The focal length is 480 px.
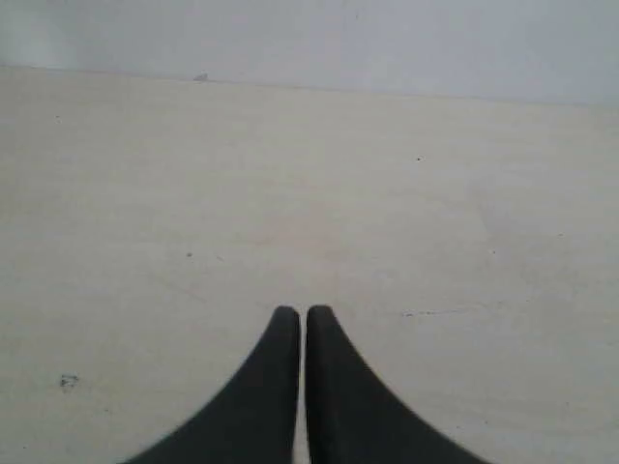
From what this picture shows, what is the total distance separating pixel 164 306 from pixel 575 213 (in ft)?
1.141

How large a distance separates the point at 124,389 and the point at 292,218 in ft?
0.609

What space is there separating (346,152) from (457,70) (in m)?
0.197

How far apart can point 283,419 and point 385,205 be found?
363 millimetres

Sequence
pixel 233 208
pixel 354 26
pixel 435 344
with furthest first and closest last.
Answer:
pixel 354 26 > pixel 233 208 > pixel 435 344

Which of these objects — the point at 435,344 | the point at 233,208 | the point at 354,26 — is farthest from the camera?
the point at 354,26

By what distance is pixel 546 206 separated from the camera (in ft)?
1.393

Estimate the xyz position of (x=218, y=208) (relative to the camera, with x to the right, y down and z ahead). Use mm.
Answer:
(-79, -3, 417)

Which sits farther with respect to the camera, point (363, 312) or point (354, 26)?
point (354, 26)

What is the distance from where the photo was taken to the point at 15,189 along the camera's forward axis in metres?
0.443

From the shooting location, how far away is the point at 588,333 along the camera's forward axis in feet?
1.018

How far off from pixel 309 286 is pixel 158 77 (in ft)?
1.452

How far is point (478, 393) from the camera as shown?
0.899ft

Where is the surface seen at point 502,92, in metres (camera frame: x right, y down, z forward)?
(0.239, -0.148, 0.593)

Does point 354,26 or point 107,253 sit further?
point 354,26

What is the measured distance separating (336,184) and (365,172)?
0.121 ft

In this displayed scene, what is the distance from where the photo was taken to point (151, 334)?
1.003 ft

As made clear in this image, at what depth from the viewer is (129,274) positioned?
0.350 metres

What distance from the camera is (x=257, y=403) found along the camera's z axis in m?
0.074

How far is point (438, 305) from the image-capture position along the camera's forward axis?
327 mm

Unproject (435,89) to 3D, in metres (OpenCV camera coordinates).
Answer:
(0.160, -0.154, 0.602)

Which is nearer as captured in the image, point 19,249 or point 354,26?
point 19,249

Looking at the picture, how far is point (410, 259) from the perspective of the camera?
365 mm
